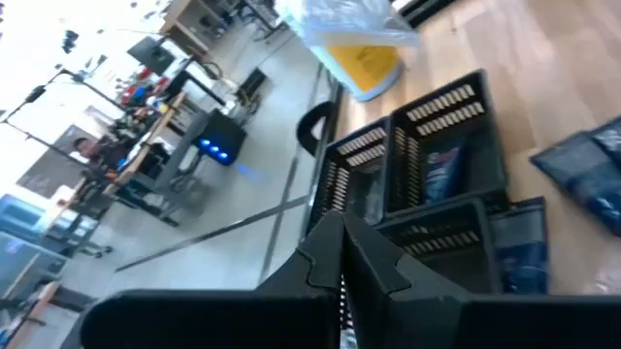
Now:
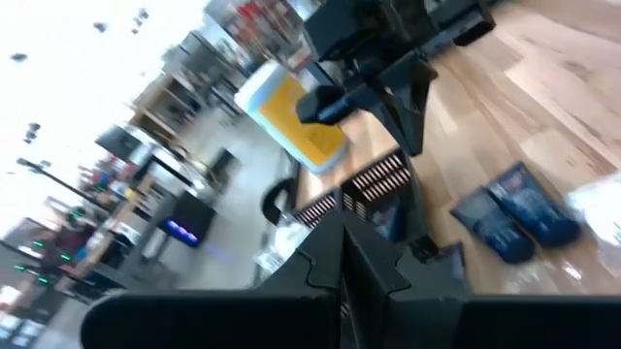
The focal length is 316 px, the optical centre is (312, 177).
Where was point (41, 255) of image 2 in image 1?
[88, 161]
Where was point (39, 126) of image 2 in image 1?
[77, 35]
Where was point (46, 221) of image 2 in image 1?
[90, 129]
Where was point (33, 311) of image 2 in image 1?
[87, 209]
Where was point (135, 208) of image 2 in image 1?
[168, 123]
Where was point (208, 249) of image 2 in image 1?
[238, 168]
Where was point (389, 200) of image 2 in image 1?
[452, 138]
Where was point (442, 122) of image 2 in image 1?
[534, 44]
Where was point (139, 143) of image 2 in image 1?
[171, 57]
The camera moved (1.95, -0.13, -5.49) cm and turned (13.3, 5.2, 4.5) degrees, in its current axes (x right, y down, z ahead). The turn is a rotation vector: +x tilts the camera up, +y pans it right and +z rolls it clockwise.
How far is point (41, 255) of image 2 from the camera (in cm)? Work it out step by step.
Match in image 1: (88, 161)
Lens distortion: small
Corrected for the turn = (88, 161) rotated by (-13.3, -5.2, -4.5) degrees = (38, 257)
Shift in x = 38 - 41 = -3 px, too small to triangulate
Depth by eye ~ 342.3 cm
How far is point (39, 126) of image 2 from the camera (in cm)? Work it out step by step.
Match in image 1: (77, 35)
Lens distortion: small
Corrected for the turn = (77, 35) rotated by (-13.3, -5.2, -4.5) degrees = (40, 129)
Shift in y = 129 - 126 = 3 px, too small to triangulate
Depth by eye ~ 392.0 cm
